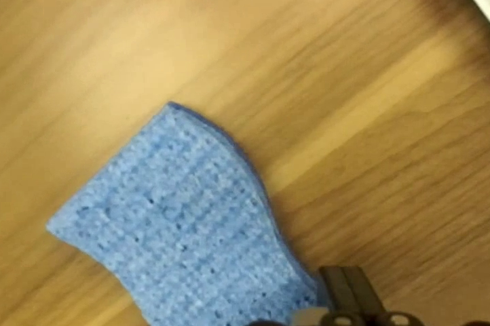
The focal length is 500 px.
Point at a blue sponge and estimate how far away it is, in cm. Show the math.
Location: (167, 217)
Edge pixels: (135, 300), (262, 186)
Size in pixels = sqrt((262 - 135)^2 + (300 - 186)^2) = 171 px
Physical size ≈ 6.6 cm
Depth = focal length * physical size / size in pixels = 500 * 6.6 / 171 = 19.3 cm
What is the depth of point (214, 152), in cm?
18.0
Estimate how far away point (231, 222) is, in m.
0.185
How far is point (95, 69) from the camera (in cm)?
18.9
